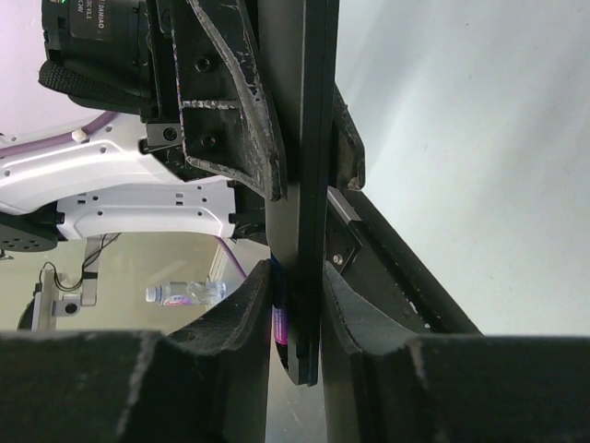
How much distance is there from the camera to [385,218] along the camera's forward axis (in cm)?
43.6

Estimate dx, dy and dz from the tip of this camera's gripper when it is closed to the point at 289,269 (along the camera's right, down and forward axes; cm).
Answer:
(-0.2, -0.2, -3.2)

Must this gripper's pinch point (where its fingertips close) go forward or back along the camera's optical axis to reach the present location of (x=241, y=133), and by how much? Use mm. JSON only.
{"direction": "back", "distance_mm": 38}

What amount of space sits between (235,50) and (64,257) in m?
0.849

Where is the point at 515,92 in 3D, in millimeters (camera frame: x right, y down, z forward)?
(187, -113, 308)

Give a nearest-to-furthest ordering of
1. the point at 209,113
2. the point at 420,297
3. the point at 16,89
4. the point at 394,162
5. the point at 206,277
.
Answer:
the point at 209,113 < the point at 420,297 < the point at 394,162 < the point at 16,89 < the point at 206,277

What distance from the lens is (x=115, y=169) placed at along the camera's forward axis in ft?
0.956

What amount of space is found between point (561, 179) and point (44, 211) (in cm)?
47.7

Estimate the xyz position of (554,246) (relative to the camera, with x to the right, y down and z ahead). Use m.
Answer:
(0.196, 0.018, 0.274)

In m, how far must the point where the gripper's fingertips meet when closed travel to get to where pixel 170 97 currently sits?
0.092

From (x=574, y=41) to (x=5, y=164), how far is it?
18.34 inches

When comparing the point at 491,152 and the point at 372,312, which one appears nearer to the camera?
the point at 372,312

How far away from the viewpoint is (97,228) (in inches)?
15.95

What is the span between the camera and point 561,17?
281 mm

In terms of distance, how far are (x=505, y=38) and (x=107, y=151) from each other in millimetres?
356

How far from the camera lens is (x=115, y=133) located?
0.285 m

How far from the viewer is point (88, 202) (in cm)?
39.6

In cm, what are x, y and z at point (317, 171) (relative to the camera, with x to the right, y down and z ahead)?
(0.5, -1.4, 9.6)

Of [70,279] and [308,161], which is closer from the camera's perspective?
[308,161]

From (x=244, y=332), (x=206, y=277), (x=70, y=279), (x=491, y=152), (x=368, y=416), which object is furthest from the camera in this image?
(x=206, y=277)

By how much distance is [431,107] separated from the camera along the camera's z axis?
0.387m

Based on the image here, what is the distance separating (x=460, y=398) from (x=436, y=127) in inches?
15.39

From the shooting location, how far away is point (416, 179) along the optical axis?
399 mm

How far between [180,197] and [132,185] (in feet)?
0.181

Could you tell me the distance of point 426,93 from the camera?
0.394 meters

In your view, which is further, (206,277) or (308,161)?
(206,277)

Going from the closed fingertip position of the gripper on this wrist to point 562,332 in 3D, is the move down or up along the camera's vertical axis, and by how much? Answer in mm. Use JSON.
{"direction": "down", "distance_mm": 64}
